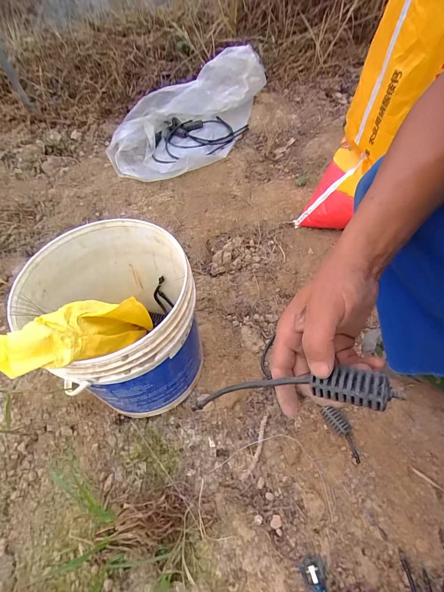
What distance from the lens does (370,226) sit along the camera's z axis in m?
0.283

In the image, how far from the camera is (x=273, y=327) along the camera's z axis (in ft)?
2.332

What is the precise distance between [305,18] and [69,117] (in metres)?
1.317

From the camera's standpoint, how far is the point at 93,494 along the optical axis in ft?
1.741

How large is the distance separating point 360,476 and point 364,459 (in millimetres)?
28

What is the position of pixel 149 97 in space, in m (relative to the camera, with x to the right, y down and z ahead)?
(-0.263, -0.720, 1.132)

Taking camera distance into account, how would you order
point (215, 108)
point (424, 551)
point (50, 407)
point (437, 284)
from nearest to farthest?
point (437, 284)
point (424, 551)
point (50, 407)
point (215, 108)

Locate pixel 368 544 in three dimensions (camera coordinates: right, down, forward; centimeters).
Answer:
(22.4, 37.9, 47.5)

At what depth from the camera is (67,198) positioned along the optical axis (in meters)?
0.969

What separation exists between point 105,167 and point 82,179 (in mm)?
93

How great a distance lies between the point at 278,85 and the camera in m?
1.396

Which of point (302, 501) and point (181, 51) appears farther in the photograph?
point (181, 51)

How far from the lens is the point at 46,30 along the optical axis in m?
1.331

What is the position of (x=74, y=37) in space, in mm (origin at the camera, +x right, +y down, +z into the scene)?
(-611, -1070, 1290)

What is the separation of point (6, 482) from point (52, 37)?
1.615 m

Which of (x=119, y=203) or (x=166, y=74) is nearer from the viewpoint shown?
(x=119, y=203)

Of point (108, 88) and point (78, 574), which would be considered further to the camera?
point (108, 88)

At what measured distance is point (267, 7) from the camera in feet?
5.907

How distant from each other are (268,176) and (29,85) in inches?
40.28

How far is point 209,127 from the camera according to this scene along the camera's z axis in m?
1.179

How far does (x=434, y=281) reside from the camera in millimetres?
383

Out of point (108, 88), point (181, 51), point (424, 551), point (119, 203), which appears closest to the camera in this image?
point (424, 551)

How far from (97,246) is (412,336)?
0.558 meters
